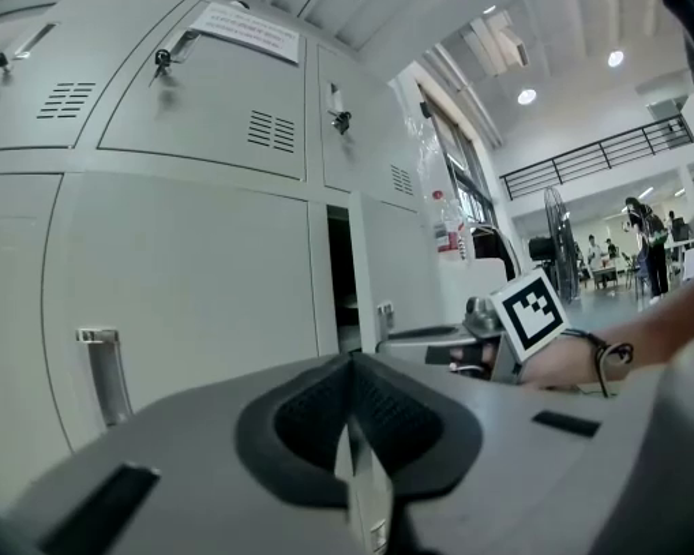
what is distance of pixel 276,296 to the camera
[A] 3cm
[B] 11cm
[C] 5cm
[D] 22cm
D
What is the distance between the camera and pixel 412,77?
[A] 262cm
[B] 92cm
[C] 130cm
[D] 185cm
D
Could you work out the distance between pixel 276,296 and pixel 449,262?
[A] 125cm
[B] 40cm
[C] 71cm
B
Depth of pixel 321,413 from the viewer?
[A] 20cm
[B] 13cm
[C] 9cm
C
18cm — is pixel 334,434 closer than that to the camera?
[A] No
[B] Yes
B
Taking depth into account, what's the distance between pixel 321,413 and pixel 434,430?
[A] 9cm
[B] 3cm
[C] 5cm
C
